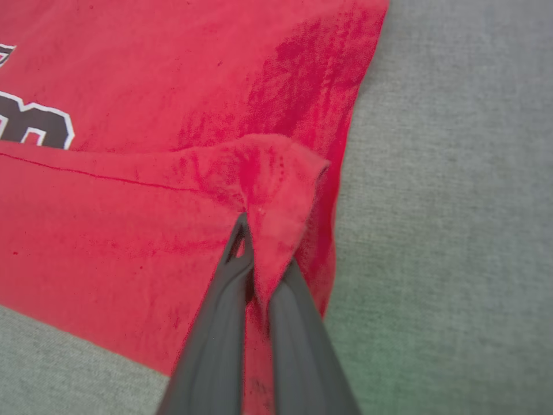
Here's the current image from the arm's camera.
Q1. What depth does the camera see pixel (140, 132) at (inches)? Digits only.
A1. 5.3

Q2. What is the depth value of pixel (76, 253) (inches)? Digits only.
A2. 4.9

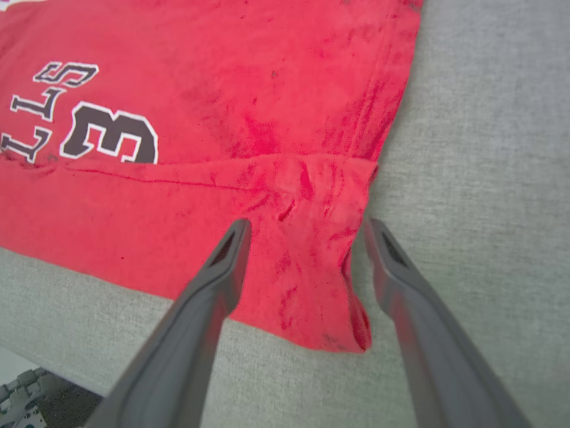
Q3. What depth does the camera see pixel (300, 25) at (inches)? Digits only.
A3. 6.7

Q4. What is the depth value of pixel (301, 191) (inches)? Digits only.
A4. 5.4

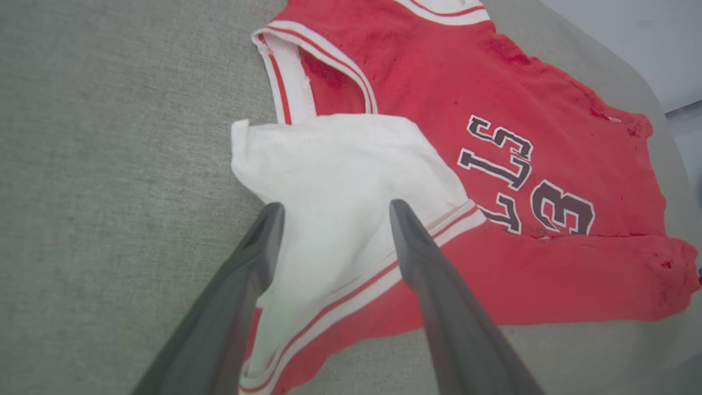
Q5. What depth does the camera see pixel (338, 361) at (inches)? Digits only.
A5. 5.9

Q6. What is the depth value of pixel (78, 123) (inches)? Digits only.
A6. 4.7

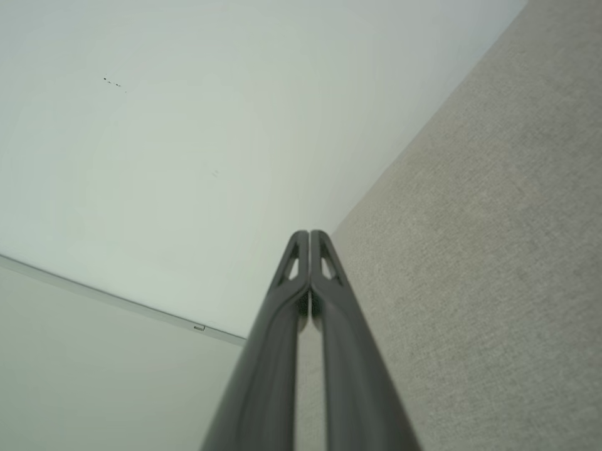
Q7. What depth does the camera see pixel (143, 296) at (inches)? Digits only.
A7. 41.0

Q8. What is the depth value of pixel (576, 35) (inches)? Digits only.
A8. 8.9

